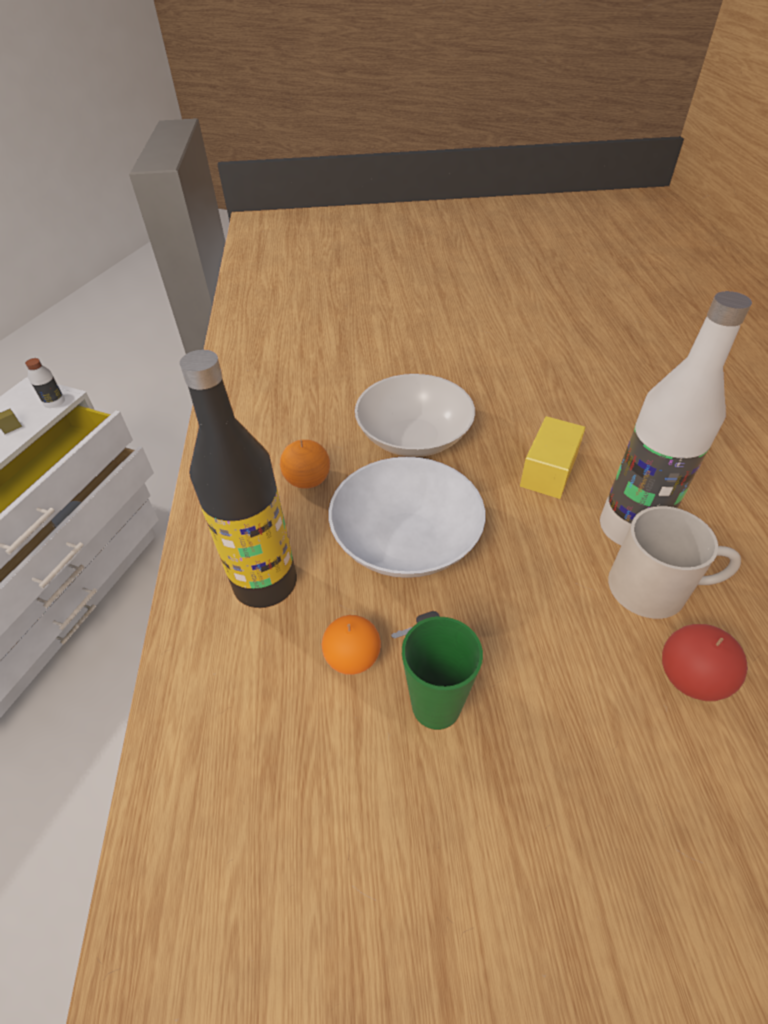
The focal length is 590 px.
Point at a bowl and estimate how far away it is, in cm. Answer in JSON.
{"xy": [406, 516], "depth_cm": 74.5}
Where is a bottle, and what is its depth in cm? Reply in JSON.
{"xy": [676, 423], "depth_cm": 57.1}
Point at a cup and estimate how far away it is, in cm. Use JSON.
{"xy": [440, 665], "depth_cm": 57.0}
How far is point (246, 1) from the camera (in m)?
2.65
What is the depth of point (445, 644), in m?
0.55
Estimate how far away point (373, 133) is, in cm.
284.3
